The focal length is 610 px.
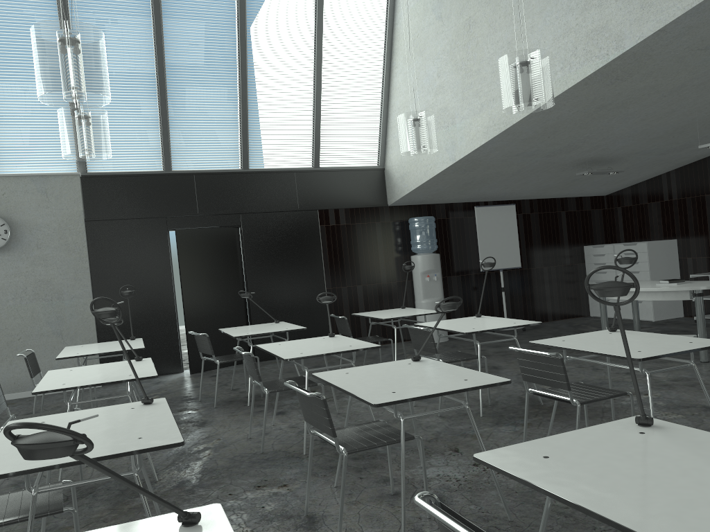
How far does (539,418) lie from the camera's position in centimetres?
451

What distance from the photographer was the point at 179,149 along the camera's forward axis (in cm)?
776

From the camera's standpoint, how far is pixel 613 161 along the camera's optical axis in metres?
8.10

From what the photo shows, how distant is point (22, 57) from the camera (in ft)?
22.5

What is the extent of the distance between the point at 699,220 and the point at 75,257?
8.33 m

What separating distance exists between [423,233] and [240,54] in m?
3.35

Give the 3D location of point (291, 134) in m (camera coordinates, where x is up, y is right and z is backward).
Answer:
(1.76, -0.85, -8.23)

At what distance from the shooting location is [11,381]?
692cm

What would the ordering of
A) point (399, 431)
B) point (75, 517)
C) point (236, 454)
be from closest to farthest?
point (75, 517) < point (399, 431) < point (236, 454)

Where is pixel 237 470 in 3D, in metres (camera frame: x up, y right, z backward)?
(-1.30, -0.75, -3.90)

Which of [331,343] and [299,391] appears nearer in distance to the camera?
[299,391]

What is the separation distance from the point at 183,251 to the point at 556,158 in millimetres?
4741

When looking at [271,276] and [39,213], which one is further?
[271,276]

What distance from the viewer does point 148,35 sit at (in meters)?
7.26

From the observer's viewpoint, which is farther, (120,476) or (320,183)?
(320,183)

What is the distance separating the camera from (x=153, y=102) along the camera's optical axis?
7.47 meters

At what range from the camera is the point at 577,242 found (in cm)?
1010

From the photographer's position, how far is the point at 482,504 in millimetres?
3093

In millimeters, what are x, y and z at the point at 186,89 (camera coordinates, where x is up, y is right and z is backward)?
(2188, -2085, -7593)

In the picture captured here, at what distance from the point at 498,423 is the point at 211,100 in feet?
17.8

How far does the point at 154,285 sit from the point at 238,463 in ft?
13.7

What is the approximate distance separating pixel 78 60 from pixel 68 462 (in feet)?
6.83

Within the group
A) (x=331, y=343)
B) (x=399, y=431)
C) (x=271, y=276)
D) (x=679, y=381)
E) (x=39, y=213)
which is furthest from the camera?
(x=271, y=276)
